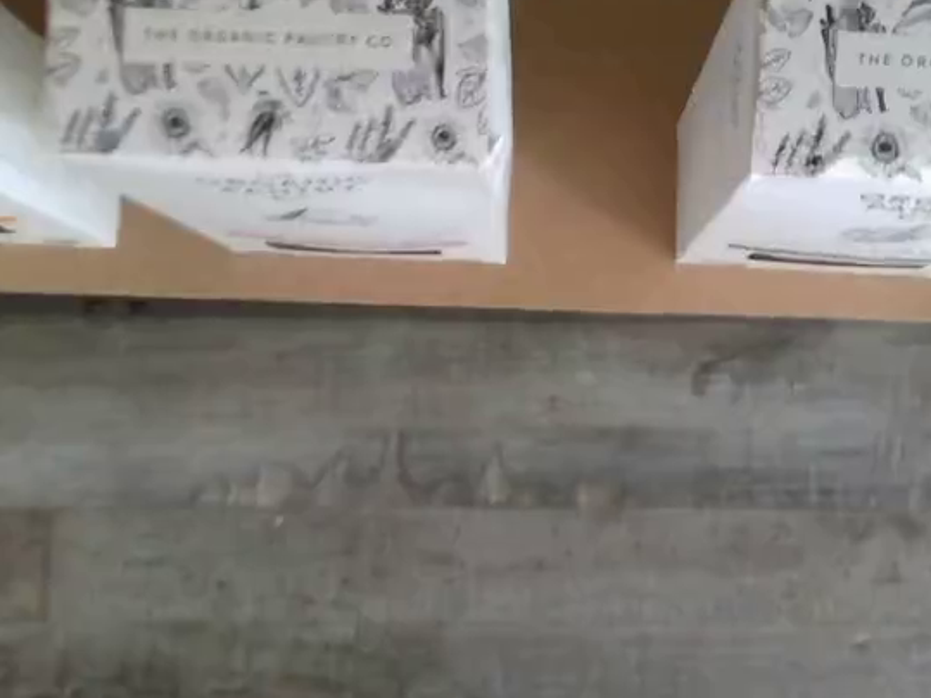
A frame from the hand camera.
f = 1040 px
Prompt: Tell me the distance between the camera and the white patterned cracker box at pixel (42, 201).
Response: approx. 38.8 centimetres

